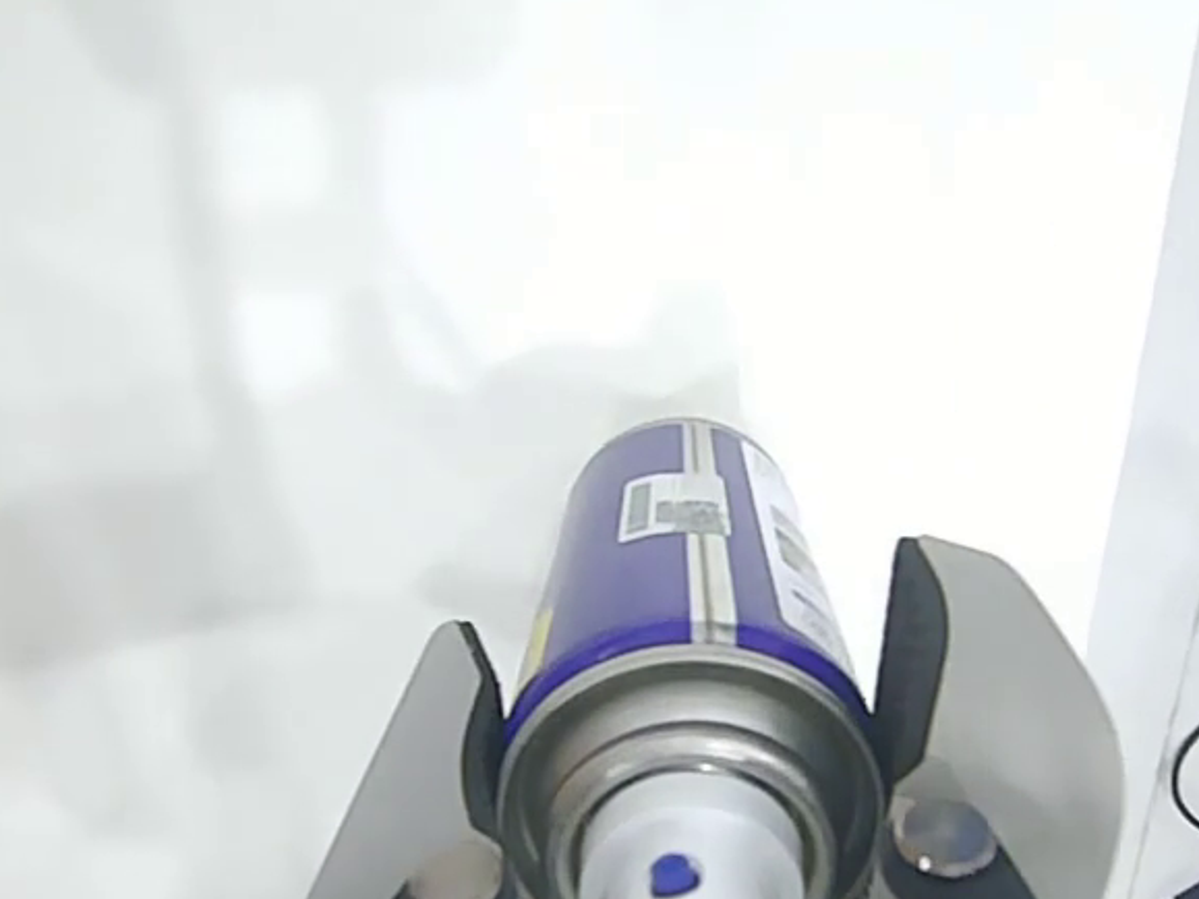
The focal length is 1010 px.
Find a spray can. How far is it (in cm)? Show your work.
Location: (686, 779)
Edges: (499, 789), (849, 666)
Apparent size = sqrt((849 - 499)^2 + (789 - 666)^2) = 371 px
Actual size ≈ 3.8 cm
Distance = focal length * actual size / apparent size = 1010 * 3.8 / 371 = 10.3 cm
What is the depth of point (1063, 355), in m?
0.206
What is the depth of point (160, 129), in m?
0.165
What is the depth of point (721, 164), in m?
0.181
